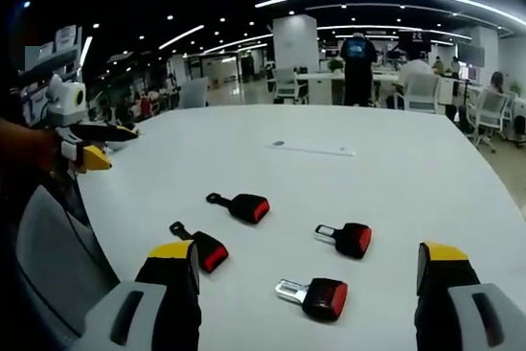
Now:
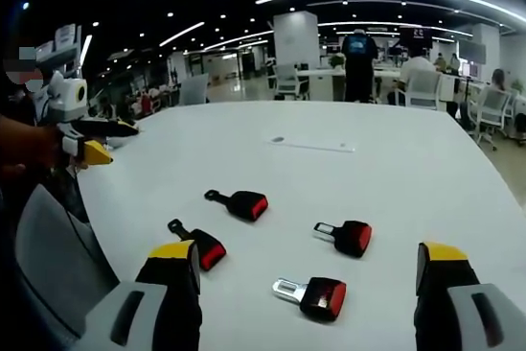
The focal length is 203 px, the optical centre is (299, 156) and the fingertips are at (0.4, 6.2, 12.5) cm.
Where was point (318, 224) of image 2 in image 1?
[319, 227]
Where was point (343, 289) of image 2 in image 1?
[344, 289]
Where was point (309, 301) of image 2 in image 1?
[311, 301]
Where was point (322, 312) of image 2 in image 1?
[324, 312]
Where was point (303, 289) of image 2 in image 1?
[305, 289]
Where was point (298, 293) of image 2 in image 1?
[300, 294]
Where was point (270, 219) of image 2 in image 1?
[272, 221]
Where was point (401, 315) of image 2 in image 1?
[402, 316]
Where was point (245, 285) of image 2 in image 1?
[247, 286]
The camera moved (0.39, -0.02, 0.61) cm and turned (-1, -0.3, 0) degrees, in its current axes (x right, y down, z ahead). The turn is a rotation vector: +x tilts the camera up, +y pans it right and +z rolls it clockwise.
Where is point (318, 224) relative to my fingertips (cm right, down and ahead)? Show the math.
Same point in image 1: (319, 227)
Lens distortion: small
With the camera's turn undone = (319, 227) rotated by (1, 0.3, 0) degrees = (320, 223)
Parallax in x = 320 - 318 = 2 px, too small to triangulate
Depth by eye ≈ 32.3 cm
Right of the camera ≈ 3.2 cm
Down from the camera ≈ 11.3 cm
From the fingertips = (right, down, depth) - fingertips = (3.2, 11.3, 32.3) - (0.4, 6.2, 12.5) = (2.8, 5.1, 19.8) cm
Would the fingertips close on that exact spot? no
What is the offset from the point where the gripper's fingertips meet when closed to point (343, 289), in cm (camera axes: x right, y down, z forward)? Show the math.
Same point in image 1: (344, 289)
Lens distortion: too large to triangulate
Depth by eye ≈ 20.4 cm
Right of the camera ≈ 5.3 cm
Down from the camera ≈ 16.1 cm
From the fingertips = (right, down, depth) - fingertips = (5.3, 16.1, 20.4) - (0.4, 6.2, 12.5) = (4.9, 9.9, 7.9) cm
Would the fingertips close on that exact spot? no
